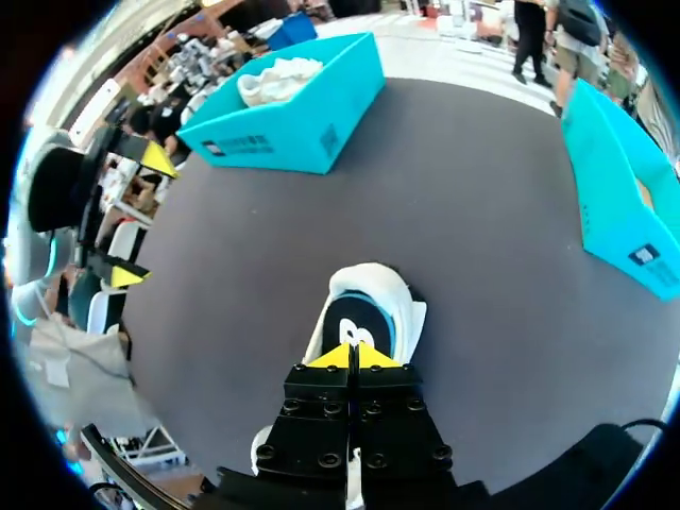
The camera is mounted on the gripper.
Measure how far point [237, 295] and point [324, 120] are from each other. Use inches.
~11.2 inches.
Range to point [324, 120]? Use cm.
~26.7 centimetres.
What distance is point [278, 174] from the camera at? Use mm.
~358 millimetres.
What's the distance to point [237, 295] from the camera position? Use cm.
~30.1 centimetres.
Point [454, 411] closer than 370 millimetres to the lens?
Yes.
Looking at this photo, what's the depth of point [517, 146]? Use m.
~0.263 metres.
